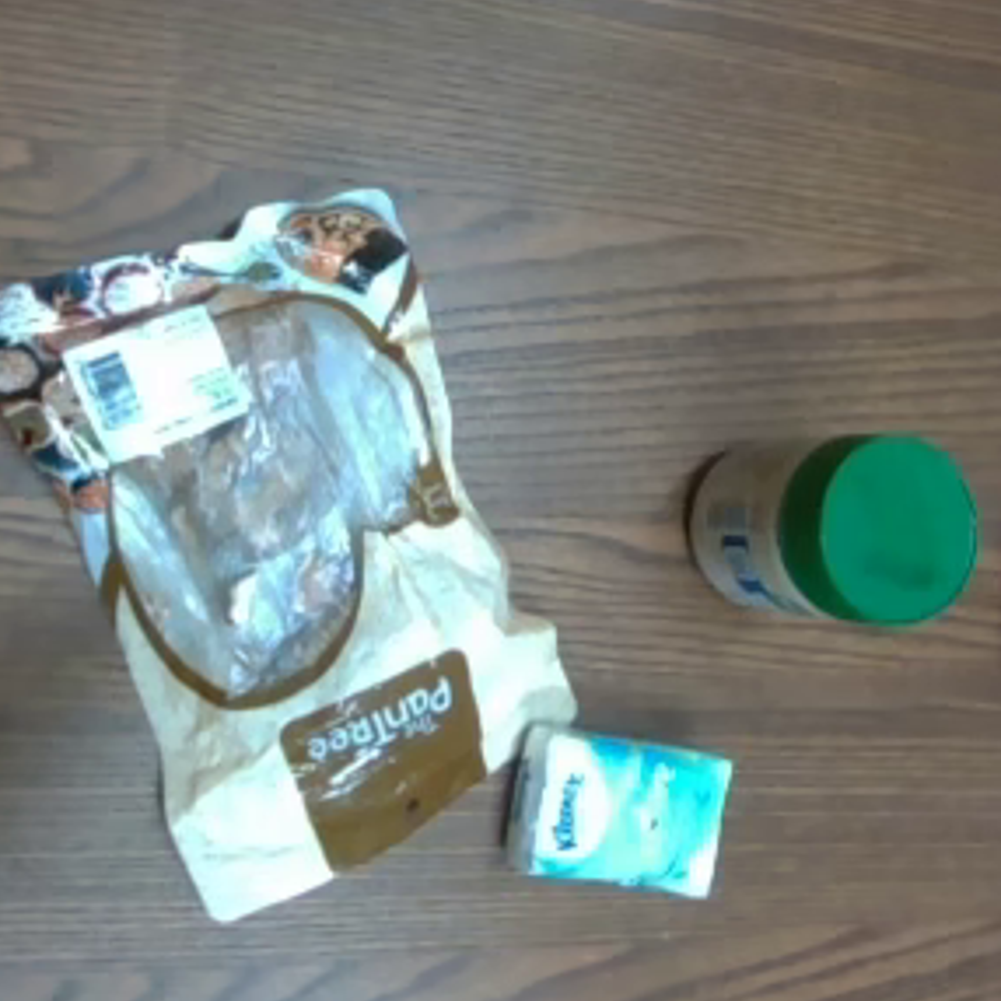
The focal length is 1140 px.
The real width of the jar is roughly 6.0 cm.
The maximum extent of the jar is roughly 9.9 cm.
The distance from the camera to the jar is 37.4 cm.
